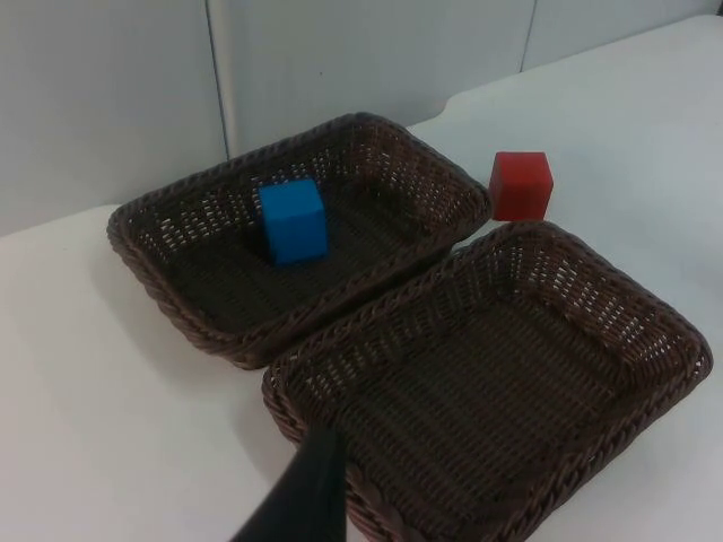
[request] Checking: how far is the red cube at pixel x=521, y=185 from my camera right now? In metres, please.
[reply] 0.653 metres
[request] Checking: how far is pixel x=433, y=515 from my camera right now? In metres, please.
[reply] 0.461 metres
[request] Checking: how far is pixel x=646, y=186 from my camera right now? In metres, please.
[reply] 0.733 metres
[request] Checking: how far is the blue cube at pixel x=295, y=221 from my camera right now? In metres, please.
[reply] 0.578 metres
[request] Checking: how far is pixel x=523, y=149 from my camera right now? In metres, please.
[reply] 0.771 metres
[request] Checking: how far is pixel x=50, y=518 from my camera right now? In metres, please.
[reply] 0.465 metres
